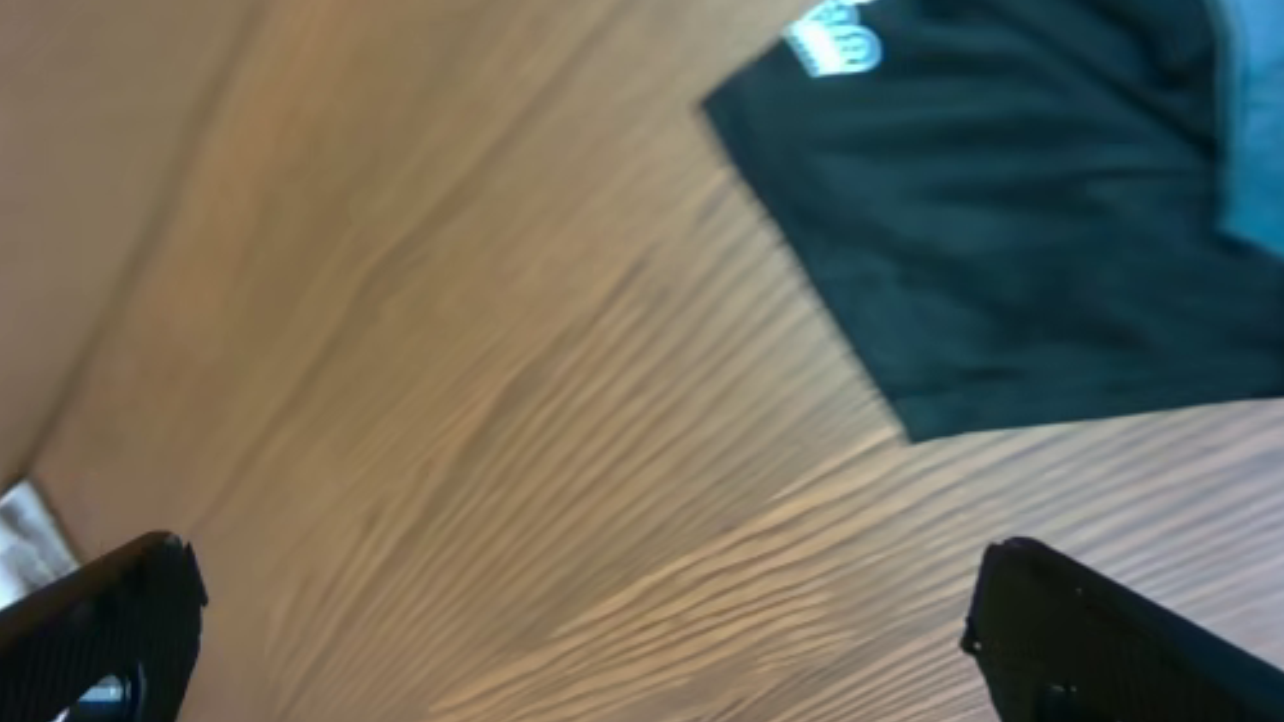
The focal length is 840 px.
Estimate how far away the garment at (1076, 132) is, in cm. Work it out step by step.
Actual span ≈ 14.9 cm
Endpoints: (823, 296), (1216, 43)
Span in pixels = √((1216 − 823)² + (296 − 43)²) = 467 px
Distance = focal length × actual span ÷ span in pixels = 840 × 14.9 ÷ 467 = 26.8 cm
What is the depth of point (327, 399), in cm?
51.9
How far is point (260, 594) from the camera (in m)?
0.618
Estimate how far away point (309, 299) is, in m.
0.506
